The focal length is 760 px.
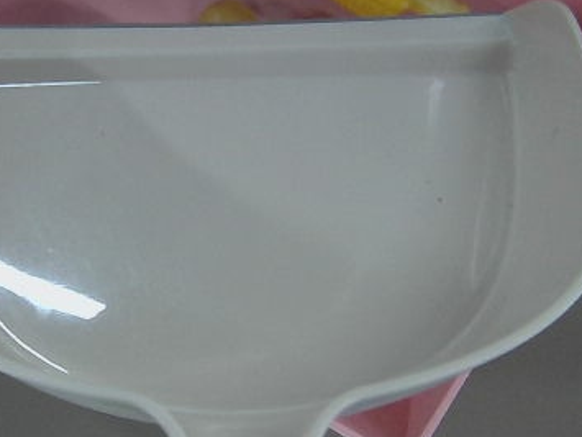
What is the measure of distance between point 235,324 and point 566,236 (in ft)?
0.307

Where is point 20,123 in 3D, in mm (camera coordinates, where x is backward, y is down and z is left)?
(-238, -31, 86)

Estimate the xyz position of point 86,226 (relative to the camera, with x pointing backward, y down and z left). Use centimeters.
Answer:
(-23.0, 0.2, 6.3)

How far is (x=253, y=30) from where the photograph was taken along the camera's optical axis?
24.7 cm

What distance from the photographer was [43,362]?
0.203 metres

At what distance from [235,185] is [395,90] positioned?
6.3 cm

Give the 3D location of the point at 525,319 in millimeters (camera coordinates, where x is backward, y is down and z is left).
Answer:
(-184, 24, -54)

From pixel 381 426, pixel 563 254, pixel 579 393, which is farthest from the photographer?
pixel 579 393

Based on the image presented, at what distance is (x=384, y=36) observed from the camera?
0.839 feet

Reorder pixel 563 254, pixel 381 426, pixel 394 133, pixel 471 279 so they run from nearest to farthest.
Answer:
pixel 563 254, pixel 471 279, pixel 394 133, pixel 381 426

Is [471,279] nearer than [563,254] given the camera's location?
No

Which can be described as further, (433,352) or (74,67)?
(74,67)

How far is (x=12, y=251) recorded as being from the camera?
0.728ft

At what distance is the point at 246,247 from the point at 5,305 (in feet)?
0.242

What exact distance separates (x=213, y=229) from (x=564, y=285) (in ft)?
0.325

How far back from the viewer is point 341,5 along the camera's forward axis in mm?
434

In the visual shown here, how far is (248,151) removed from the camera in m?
0.244

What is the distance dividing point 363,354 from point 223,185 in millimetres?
68

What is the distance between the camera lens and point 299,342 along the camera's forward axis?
21.9cm

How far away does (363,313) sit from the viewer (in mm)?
226

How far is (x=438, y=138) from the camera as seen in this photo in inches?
9.99

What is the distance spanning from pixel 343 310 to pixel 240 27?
96mm

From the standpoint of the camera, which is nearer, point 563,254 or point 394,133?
point 563,254
